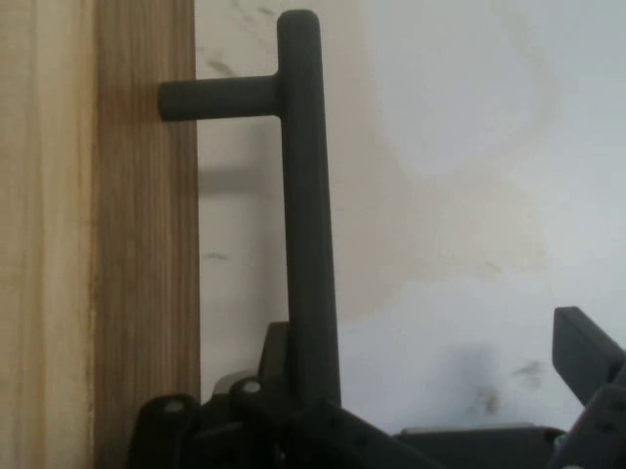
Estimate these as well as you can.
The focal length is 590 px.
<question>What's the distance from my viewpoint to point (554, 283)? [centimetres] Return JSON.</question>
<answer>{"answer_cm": 24.8}</answer>
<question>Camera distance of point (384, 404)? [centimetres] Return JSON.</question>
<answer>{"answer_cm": 24.3}</answer>
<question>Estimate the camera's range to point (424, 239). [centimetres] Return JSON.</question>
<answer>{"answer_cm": 25.5}</answer>
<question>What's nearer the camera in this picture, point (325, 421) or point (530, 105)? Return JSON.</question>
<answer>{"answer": "point (325, 421)"}</answer>
